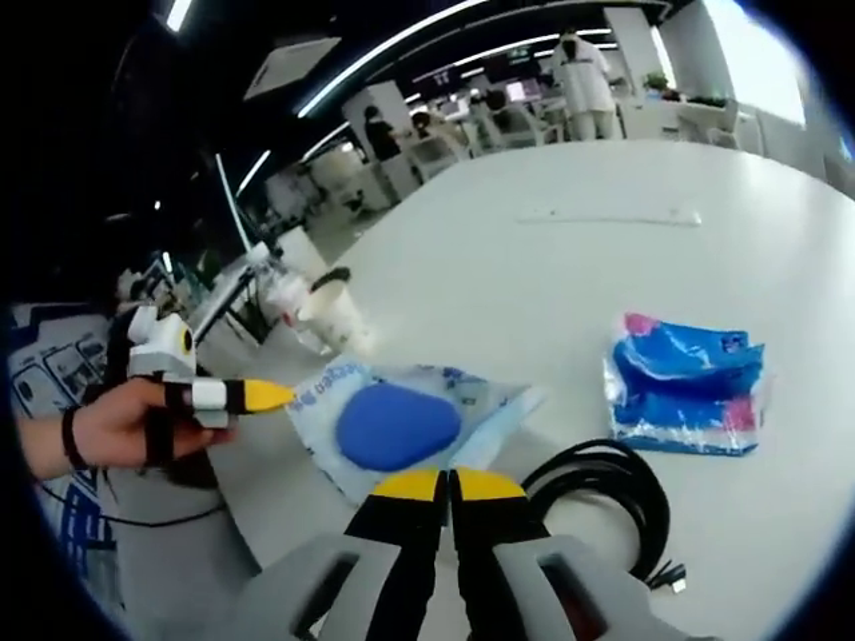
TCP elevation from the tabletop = 0.073m.
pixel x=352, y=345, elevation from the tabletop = 0.022m.
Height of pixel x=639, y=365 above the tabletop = 0.028m.
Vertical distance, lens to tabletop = 0.195m.
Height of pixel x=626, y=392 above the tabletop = 0.017m.
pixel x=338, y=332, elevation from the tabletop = 0.047m.
